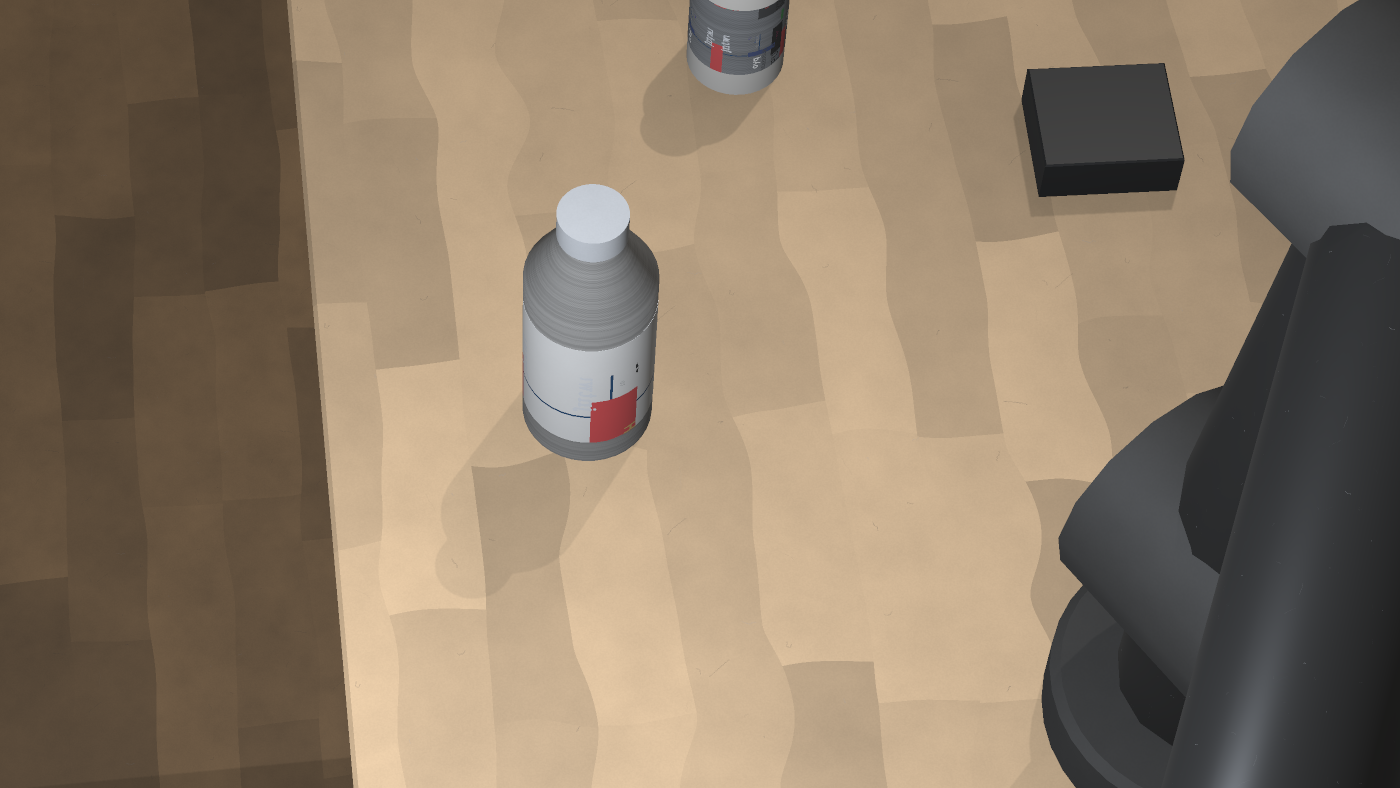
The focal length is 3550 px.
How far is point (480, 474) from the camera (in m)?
1.543
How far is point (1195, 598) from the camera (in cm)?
135.2
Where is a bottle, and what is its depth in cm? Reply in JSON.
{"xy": [589, 329], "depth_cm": 146.5}
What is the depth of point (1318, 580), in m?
1.148
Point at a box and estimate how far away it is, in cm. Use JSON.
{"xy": [1102, 130], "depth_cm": 163.0}
